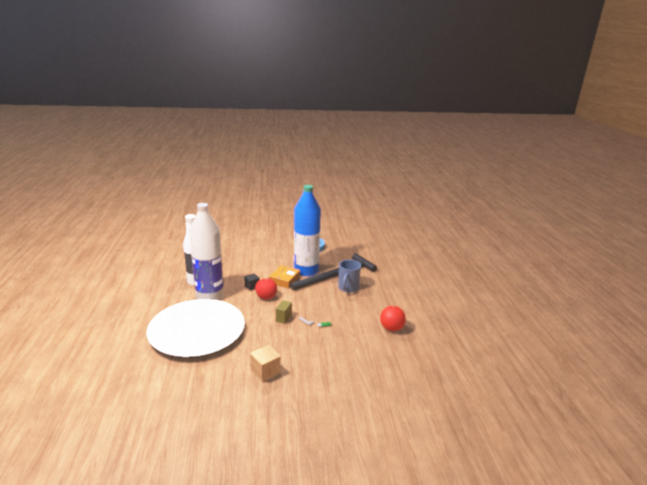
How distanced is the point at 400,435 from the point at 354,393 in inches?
6.06

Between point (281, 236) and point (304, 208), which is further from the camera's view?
point (281, 236)

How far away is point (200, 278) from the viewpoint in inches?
54.88

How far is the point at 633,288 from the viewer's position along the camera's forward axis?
161.7 cm

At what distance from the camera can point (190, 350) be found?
1.228m

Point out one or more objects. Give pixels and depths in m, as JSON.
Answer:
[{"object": "box", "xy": [285, 276], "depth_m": 1.549}, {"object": "hammer", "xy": [332, 273], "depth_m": 1.593}, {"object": "cube", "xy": [265, 363], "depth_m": 1.124}]

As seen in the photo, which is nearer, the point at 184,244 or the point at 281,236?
the point at 184,244

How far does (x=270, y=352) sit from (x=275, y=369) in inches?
1.71

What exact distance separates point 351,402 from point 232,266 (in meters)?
0.742

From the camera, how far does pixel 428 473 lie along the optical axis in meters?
0.931

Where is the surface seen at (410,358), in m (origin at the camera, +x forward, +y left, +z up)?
(1.244, -0.233, -0.308)

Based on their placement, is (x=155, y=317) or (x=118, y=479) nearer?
(x=118, y=479)

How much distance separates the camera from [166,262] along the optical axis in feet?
5.457

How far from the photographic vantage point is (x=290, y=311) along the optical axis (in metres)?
1.386

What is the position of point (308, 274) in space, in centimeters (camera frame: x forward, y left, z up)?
(160.7, 5.0, -10.9)

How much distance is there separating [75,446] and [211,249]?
594 millimetres

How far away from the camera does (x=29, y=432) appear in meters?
0.983

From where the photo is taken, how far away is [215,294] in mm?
1428
